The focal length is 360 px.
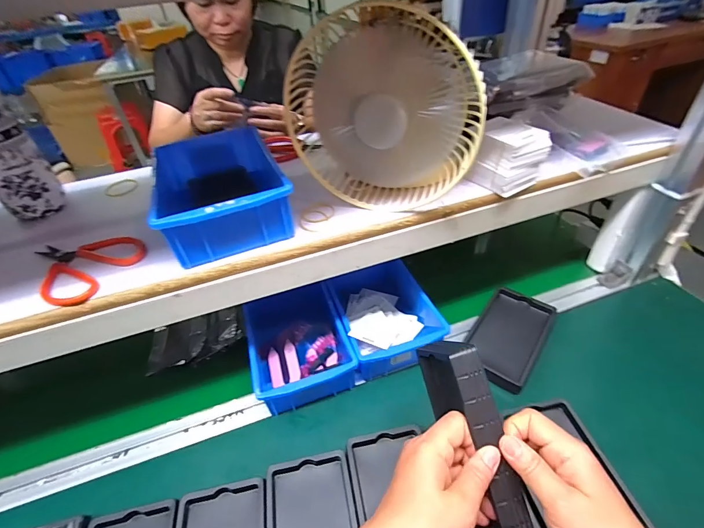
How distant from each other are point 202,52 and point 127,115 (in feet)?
5.66

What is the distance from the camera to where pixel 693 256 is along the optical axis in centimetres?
168.0

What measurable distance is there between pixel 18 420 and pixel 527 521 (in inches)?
33.55

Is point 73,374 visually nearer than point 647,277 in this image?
No

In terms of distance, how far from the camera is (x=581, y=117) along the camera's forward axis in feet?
1.93

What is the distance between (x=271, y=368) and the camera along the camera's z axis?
507mm

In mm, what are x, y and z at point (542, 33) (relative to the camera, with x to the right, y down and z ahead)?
(345, -416, 648)

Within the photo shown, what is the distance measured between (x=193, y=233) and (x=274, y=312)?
0.931 ft

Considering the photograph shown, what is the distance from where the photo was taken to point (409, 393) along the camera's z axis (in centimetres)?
49.9

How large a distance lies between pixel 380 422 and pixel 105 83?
2.54 metres

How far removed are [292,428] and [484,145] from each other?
0.42m

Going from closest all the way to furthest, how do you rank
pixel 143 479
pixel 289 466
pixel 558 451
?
1. pixel 558 451
2. pixel 289 466
3. pixel 143 479

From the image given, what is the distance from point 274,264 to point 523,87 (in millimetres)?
469

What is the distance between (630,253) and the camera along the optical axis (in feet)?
1.90

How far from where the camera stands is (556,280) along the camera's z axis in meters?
0.65

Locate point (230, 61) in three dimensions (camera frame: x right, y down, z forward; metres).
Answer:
(-0.300, -0.499, 0.882)

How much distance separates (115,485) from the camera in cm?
45.2

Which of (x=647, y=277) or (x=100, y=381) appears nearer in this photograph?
(x=647, y=277)

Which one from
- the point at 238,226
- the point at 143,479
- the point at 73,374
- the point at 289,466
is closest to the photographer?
the point at 238,226

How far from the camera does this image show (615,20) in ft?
6.80

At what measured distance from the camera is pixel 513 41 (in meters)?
0.67

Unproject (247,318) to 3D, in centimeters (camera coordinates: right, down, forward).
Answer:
(-15.3, 8.0, 52.4)

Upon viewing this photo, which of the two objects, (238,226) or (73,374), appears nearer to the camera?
(238,226)
